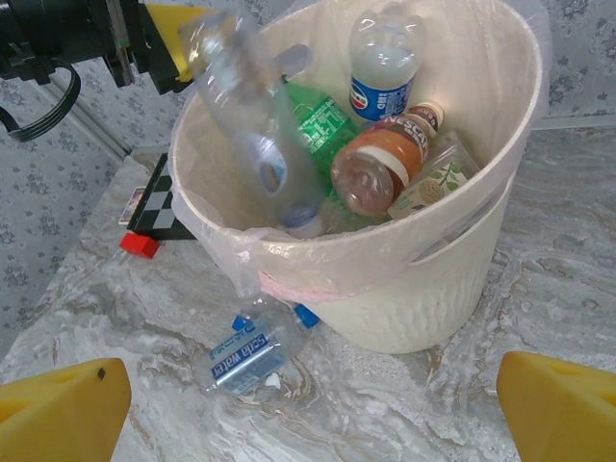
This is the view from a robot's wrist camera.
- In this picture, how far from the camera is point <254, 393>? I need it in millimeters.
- 477 millimeters
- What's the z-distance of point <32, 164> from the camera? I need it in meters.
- 0.743 meters
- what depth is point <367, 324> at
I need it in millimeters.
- 332 millimeters
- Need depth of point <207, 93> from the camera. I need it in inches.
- 10.1 inches
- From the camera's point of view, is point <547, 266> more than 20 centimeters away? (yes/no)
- yes
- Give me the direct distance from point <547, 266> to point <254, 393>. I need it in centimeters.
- 38.9 centimeters
